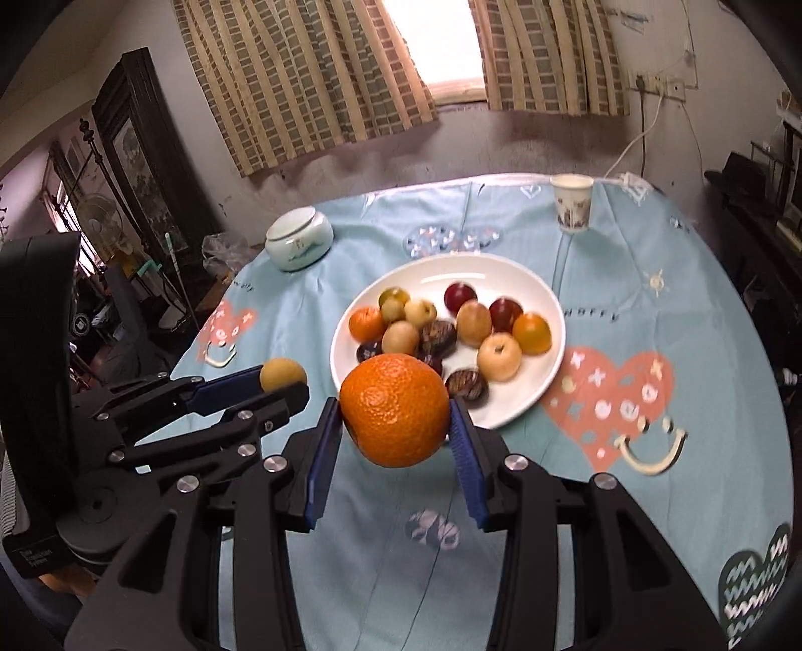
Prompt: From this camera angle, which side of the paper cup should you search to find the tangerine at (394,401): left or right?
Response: Left.

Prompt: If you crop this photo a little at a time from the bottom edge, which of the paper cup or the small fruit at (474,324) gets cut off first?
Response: The small fruit.

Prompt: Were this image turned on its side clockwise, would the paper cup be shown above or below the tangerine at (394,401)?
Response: Below.

